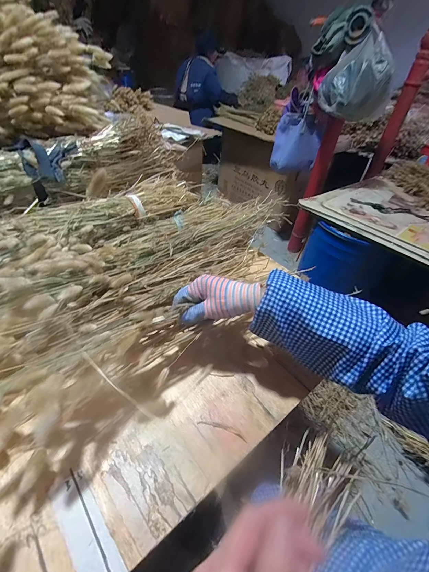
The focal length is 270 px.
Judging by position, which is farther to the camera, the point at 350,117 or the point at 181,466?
the point at 350,117

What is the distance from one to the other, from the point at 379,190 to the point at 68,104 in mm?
1437

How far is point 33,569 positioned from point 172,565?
0.698 feet

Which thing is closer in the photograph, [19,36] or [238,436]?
[238,436]

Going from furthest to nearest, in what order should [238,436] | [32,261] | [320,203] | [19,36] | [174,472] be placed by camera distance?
[320,203], [19,36], [32,261], [238,436], [174,472]

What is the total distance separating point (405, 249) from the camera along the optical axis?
0.937 metres

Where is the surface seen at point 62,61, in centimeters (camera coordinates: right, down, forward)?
(-38.1, -56.4, 67.8)

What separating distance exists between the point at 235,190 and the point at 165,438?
2107mm

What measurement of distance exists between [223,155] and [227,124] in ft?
0.864

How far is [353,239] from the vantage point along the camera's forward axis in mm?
1000

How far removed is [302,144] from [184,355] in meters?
1.395

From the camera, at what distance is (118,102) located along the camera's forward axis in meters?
1.421

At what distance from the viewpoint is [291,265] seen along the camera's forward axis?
1.741 metres

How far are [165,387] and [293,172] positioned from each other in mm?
1558

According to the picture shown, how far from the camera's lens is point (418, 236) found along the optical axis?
102.0cm

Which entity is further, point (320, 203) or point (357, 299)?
point (320, 203)

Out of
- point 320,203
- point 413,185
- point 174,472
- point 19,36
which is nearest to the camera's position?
point 174,472

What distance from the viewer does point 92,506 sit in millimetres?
309

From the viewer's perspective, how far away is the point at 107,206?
0.586 metres

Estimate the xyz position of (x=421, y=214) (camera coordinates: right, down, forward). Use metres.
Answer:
(0.912, -0.314, 1.190)

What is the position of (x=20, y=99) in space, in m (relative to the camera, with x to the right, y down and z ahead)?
(-0.453, -0.435, 0.632)

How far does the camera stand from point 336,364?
357 mm

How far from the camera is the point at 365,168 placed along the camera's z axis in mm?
2020
